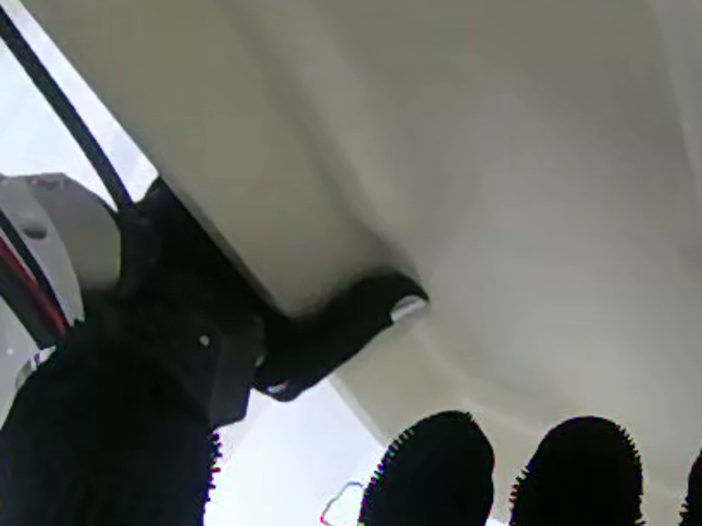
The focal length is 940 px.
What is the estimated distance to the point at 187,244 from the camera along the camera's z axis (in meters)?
0.343

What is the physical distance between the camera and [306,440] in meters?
0.540

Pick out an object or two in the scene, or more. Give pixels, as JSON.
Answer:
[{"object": "tray", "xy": [401, 80]}]

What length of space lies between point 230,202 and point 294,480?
245 mm

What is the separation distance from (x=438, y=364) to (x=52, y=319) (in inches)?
6.74

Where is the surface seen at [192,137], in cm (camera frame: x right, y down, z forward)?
(-4.7, -3.8, 31.4)

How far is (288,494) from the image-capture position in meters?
0.531

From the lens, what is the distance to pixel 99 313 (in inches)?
12.52

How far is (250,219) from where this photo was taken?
0.340 m

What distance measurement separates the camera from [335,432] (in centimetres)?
52.8

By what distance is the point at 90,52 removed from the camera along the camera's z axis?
28.5 centimetres

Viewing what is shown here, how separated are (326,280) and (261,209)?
44 millimetres

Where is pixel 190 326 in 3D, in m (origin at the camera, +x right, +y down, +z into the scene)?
(-0.051, 0.022, 0.326)

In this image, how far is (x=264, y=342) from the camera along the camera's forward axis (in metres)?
0.357
